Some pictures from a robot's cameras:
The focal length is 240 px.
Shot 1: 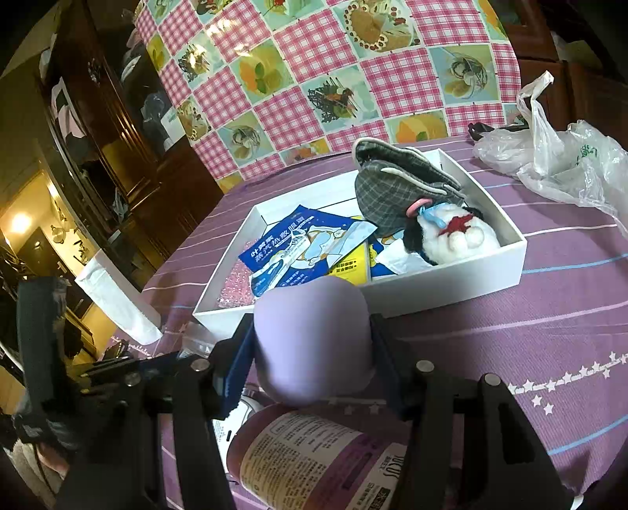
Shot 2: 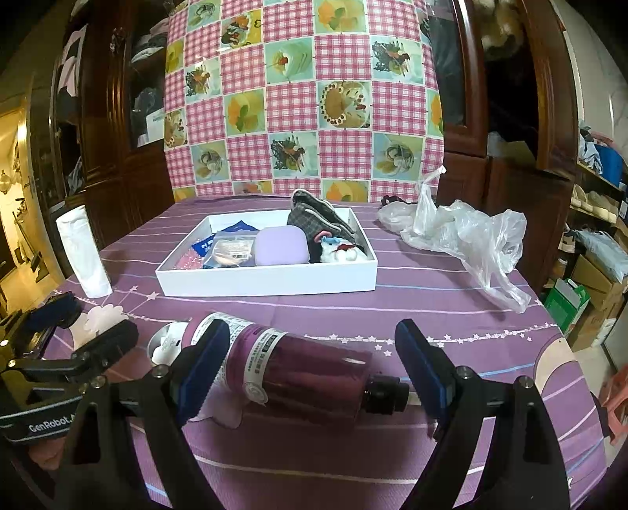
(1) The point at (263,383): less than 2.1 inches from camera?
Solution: no
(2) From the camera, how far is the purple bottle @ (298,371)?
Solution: 5.0 inches
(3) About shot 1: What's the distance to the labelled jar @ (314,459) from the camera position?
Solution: 2.6 inches
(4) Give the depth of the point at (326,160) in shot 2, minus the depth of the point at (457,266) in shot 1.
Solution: 17.0 inches
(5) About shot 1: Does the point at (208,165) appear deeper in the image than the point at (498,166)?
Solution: yes
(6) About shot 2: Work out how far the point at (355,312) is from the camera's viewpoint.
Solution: 9.6 inches
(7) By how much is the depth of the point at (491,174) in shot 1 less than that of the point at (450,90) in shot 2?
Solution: 7.3 inches
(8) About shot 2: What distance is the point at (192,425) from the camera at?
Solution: 5.3 inches
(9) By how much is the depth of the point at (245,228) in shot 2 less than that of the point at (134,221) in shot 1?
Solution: 25.5 inches
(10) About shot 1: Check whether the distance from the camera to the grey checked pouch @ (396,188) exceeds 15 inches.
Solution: no
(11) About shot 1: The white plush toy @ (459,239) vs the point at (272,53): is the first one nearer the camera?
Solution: yes
